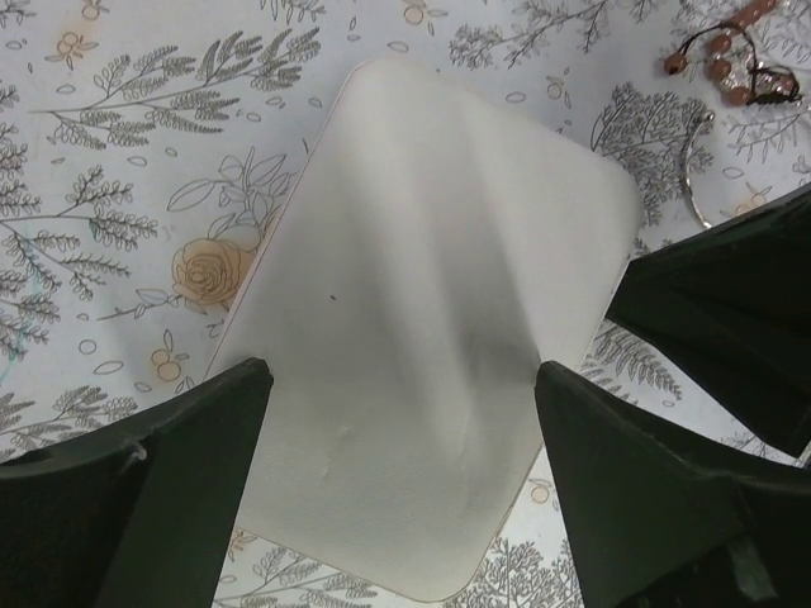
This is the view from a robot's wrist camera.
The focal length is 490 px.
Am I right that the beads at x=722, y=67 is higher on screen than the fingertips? yes
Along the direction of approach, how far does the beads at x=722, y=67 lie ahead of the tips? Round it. 12 cm
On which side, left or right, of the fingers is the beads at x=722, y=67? right
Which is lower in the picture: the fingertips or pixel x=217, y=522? pixel x=217, y=522
